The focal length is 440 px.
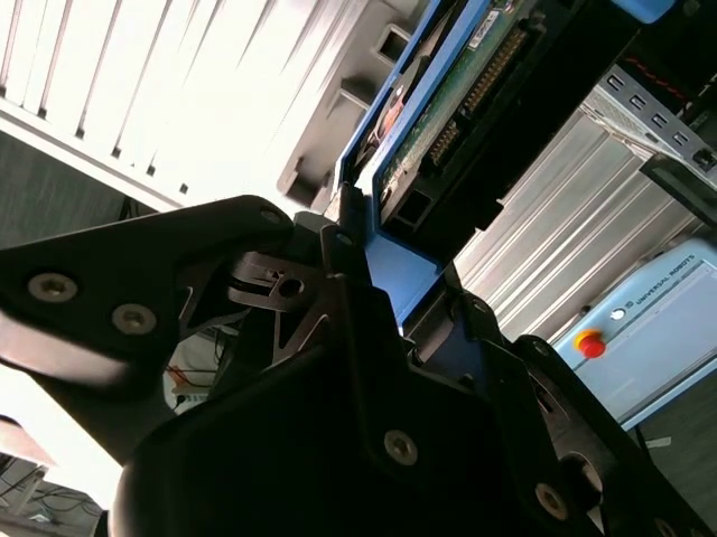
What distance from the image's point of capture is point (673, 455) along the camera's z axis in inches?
79.38

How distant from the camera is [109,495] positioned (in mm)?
64

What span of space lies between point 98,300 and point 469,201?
94mm

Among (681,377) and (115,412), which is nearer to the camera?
(115,412)

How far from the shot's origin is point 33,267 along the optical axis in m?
0.069

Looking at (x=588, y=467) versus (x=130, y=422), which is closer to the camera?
(x=130, y=422)

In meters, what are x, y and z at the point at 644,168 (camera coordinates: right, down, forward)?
(0.233, -0.080, 0.357)

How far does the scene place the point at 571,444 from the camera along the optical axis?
0.340ft

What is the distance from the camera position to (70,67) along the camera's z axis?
437 millimetres

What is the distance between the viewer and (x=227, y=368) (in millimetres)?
1287

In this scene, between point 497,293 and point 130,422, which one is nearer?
point 130,422

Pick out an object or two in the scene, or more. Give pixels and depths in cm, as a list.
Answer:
- green circuit board [448, 106]: 12.3 cm
- blue rail [392, 270]: 13.3 cm

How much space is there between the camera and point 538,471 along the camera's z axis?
0.075 m

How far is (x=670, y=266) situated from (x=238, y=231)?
560 millimetres

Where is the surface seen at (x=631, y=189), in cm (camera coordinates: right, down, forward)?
(31.2, -8.7, 50.1)

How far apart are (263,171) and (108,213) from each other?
3.579ft

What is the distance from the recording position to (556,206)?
0.512 meters

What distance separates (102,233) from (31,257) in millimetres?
13
